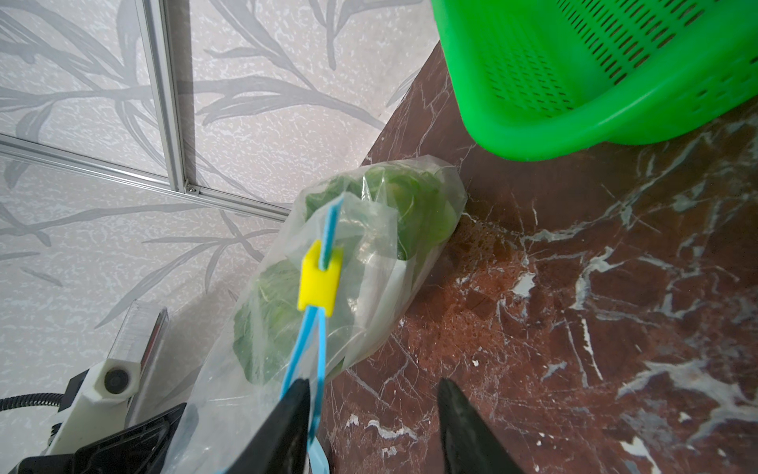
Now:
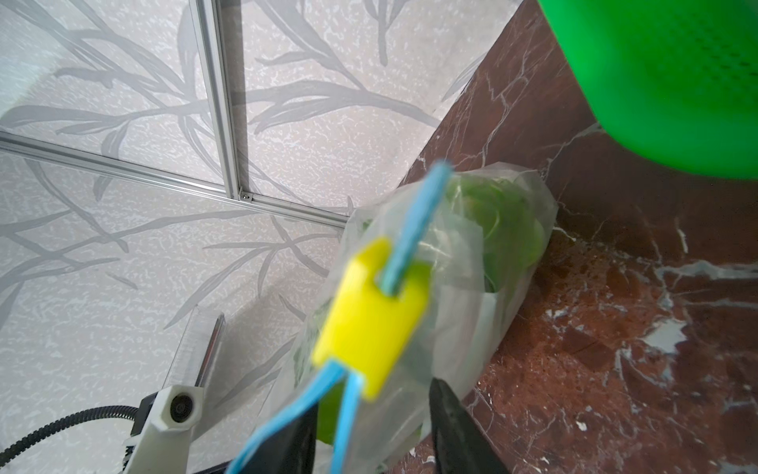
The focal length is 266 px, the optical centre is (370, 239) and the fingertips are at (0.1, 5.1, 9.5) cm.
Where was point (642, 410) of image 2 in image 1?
[510, 341]
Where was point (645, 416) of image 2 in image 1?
[512, 345]
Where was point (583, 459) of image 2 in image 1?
[476, 387]
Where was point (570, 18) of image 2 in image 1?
[454, 51]
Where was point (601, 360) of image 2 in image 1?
[488, 310]
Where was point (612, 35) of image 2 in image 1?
[475, 66]
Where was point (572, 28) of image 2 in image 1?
[455, 58]
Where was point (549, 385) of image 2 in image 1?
[456, 337]
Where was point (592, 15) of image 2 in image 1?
[465, 51]
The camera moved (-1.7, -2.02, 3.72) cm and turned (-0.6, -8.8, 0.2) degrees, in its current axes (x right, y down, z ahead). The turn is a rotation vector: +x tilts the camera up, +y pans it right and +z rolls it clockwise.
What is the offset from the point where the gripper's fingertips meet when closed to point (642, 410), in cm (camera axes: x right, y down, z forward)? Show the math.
Match in image 1: (510, 341)
Lens distortion: small
Corrected for the turn = (510, 341) rotated by (0.6, 8.8, -0.2) degrees = (567, 347)
Shift in x = 567 - 642 = -75 px
Pixels from centre = 567 - 370 = 197 px
Depth = (focal length * move right - pixels from centre * move ahead) / shift = (266 * (-1.7) - 197 * 3.72) / (-75) = (-452.2 - 732.84) / (-75) = -1185.04 / (-75) = 15.8 cm
Right of the camera ~ 16.2 cm
Down from the camera ~ 9.6 cm
Offset = (right, down, depth) - fingertips = (16.2, 9.6, 15.8) - (0.1, 5.1, 9.5) = (16.1, 4.5, 6.3) cm
Between the fingers? no
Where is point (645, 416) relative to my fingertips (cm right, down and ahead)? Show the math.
Match in image 1: (512, 345)
Lens distortion: small
Corrected for the turn = (512, 345) rotated by (0.6, 8.8, -0.2) degrees = (569, 352)
Shift in x = 569 - 645 = -76 px
Pixels from centre = 569 - 370 = 199 px
Depth = (focal length * move right - pixels from centre * move ahead) / shift = (266 * (-1.7) - 199 * 3.72) / (-76) = (-452.2 - 740.28) / (-76) = -1192.48 / (-76) = 15.7 cm
Right of the camera ~ 16.3 cm
Down from the camera ~ 9.8 cm
Offset = (right, down, depth) - fingertips = (16.3, 9.8, 15.7) - (0.1, 5.1, 9.5) = (16.2, 4.7, 6.2) cm
Between the fingers? no
